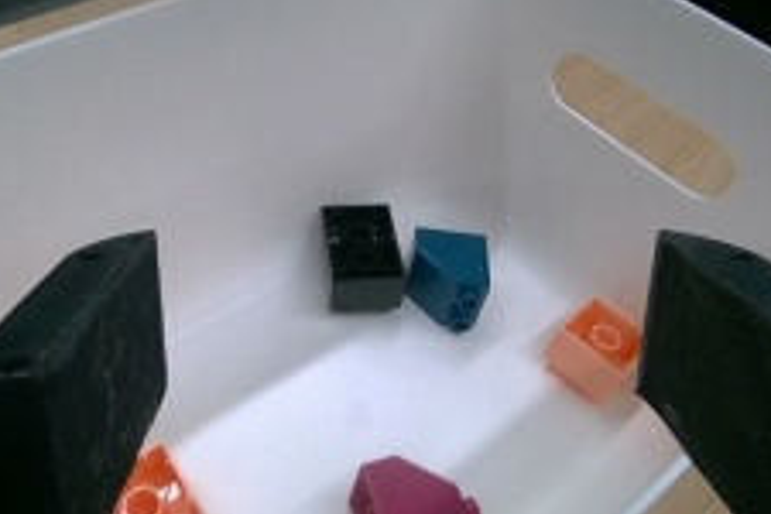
Moving the pale orange brick @ 597,344 toward the dark blue brick @ 454,279: is that a move to the left or to the right in this view? -> left
Vertically in the frame, which direction is the black brick @ 361,255 from the pale orange brick @ 597,344: down or up? -> up
The black brick @ 361,255 is the destination. Which way should the pale orange brick @ 597,344 be pushed: left or right? -> left
Given a 9 centimetres finger opening, is the dark blue brick @ 454,279 too wide? -> no
